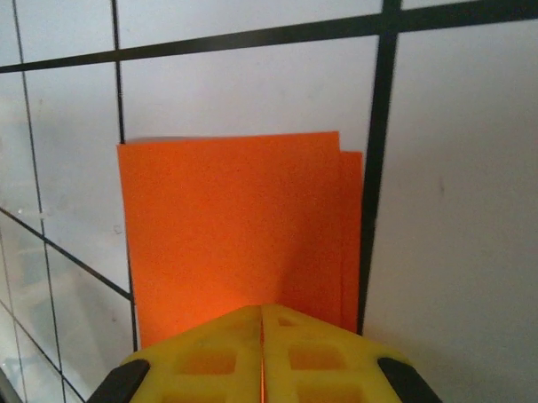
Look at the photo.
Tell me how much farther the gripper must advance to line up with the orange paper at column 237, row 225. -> About 19 mm along the axis.
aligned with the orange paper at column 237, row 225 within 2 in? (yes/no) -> Yes.
